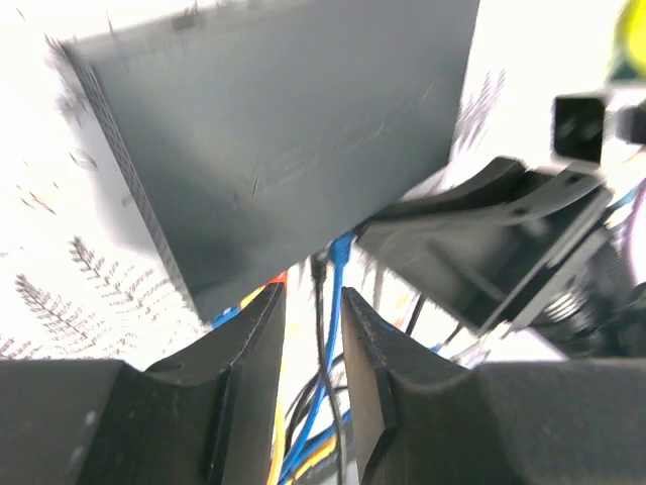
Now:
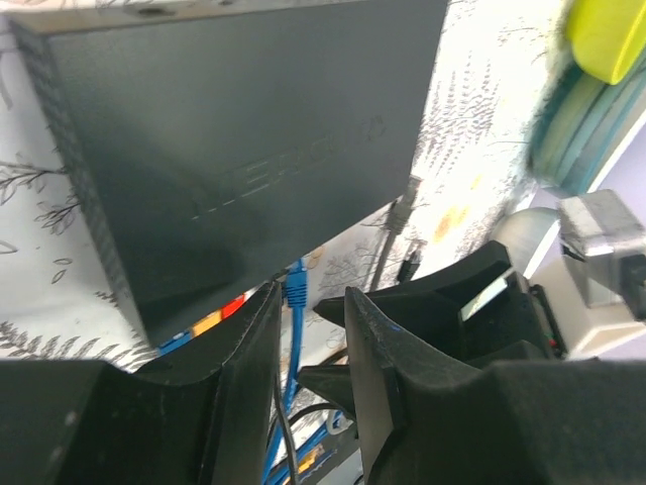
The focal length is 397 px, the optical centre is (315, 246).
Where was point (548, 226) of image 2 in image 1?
hidden
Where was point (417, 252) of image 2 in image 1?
hidden
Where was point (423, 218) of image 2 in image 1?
hidden
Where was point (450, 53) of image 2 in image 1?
[503, 36]
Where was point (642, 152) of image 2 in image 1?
out of view
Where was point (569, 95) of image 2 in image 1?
hidden
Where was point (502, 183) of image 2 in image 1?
hidden
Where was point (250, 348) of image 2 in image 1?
on the gripper
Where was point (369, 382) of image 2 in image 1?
on the gripper
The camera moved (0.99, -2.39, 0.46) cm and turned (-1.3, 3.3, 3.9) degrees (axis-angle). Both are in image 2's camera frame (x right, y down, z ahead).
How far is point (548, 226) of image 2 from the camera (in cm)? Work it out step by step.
In image 1: hidden, so can't triangulate
Depth ≈ 50.3 cm
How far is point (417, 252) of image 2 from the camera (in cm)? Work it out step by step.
In image 1: hidden, so can't triangulate
Depth ≈ 35.9 cm
